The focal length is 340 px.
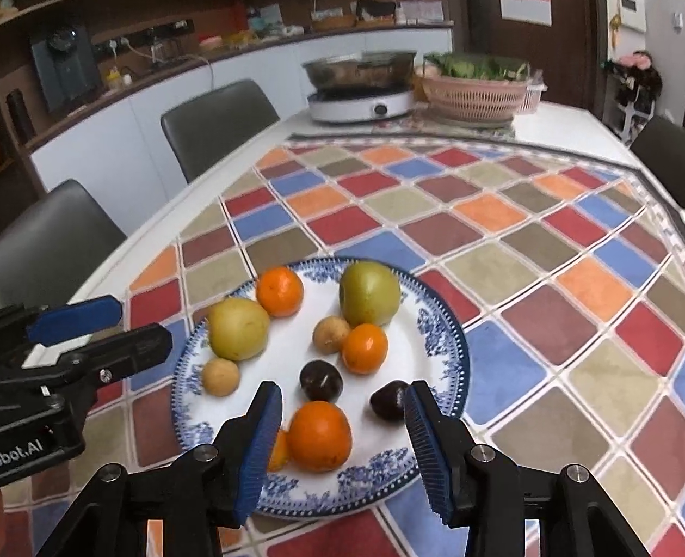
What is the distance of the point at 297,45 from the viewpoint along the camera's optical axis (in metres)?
1.584

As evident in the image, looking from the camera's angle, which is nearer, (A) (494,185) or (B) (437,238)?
(B) (437,238)

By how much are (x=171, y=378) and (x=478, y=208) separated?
36.4cm

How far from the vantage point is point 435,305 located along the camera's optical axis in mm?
246

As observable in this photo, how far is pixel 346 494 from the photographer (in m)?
0.155

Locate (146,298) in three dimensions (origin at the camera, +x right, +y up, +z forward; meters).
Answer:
(-0.222, -0.020, 0.332)

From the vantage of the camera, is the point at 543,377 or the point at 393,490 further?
the point at 543,377

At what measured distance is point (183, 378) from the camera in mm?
230

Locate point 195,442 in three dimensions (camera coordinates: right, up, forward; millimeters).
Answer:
(-98, -108, 188)

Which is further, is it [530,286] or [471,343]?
[530,286]

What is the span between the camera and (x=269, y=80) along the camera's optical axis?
1456mm

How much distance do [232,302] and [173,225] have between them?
29.5 centimetres

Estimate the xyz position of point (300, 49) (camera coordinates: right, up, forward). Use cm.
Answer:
(-24.2, 132.4, 160.1)

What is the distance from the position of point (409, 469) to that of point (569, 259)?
25.8 centimetres

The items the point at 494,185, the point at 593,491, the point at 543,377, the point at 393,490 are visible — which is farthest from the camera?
the point at 494,185

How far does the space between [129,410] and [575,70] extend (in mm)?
2527

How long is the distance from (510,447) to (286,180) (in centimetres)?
45.2

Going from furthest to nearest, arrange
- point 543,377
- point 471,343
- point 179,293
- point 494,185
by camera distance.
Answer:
point 494,185 > point 179,293 > point 471,343 > point 543,377

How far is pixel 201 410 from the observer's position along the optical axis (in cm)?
21.0

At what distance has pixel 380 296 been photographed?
9.03 inches

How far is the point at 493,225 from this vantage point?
33.6 cm

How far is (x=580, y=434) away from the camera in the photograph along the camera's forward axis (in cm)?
16.0

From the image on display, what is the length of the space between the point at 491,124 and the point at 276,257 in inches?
20.48
